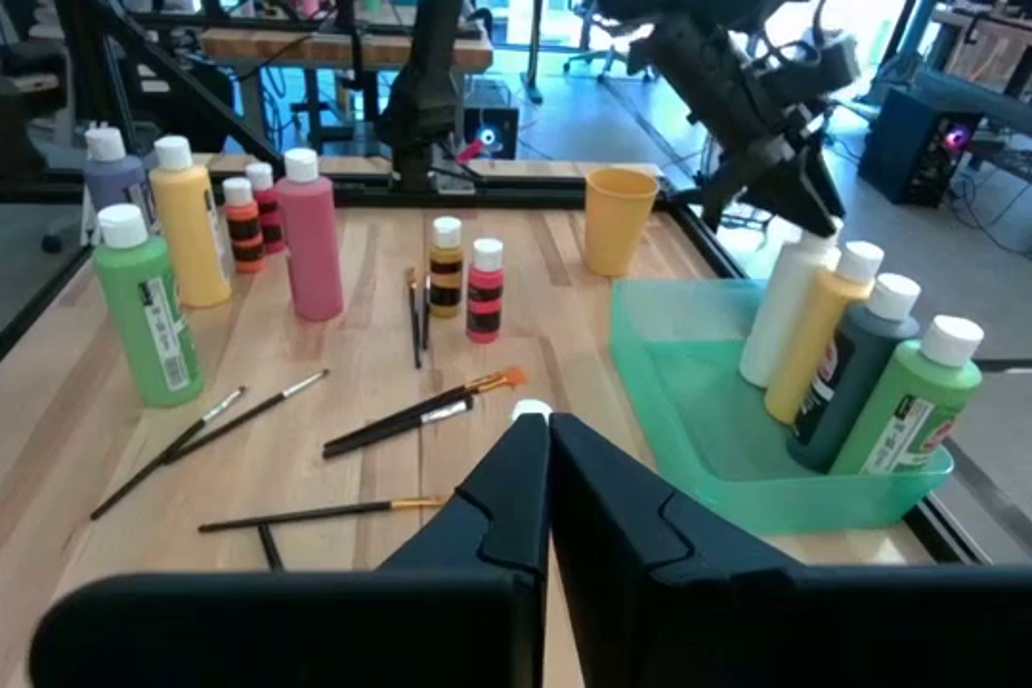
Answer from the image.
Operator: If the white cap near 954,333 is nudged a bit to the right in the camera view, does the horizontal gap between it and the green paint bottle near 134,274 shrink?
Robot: No.
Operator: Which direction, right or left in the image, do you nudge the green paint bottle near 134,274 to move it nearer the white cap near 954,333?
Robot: Right.
